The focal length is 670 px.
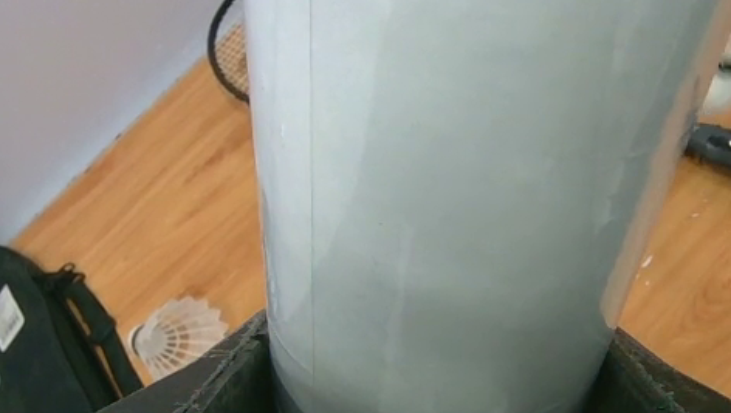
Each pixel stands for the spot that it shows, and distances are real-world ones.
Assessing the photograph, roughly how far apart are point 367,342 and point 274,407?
0.044 m

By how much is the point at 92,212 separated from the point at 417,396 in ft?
2.035

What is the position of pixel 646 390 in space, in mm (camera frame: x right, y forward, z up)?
(42, 95, -28)

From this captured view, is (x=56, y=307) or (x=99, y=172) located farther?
(x=99, y=172)

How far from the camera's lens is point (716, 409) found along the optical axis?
0.087 meters

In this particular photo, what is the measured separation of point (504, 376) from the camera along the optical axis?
93 millimetres

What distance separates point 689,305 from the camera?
0.339 metres

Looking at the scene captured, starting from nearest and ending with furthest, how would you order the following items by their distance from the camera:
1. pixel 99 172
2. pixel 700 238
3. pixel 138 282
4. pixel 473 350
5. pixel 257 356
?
pixel 473 350, pixel 257 356, pixel 700 238, pixel 138 282, pixel 99 172

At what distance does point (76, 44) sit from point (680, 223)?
0.563 metres

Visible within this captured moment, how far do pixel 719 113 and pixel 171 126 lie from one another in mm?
487

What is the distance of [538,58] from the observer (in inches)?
2.58

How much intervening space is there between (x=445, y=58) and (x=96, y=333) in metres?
0.557

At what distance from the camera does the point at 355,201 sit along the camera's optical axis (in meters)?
0.080

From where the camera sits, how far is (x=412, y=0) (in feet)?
0.212

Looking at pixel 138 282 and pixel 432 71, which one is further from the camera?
pixel 138 282

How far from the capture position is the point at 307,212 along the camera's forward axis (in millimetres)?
86

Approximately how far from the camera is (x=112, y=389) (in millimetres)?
518

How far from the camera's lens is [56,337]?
1.844 ft

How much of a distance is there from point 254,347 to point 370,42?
0.224ft

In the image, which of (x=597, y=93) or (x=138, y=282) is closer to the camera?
(x=597, y=93)

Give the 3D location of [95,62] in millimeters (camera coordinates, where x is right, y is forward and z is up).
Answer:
(-258, 684, 137)

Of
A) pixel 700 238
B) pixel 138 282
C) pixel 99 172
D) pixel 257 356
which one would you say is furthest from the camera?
pixel 99 172

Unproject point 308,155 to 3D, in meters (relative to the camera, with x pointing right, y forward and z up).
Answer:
(-0.006, 0.081, 0.006)
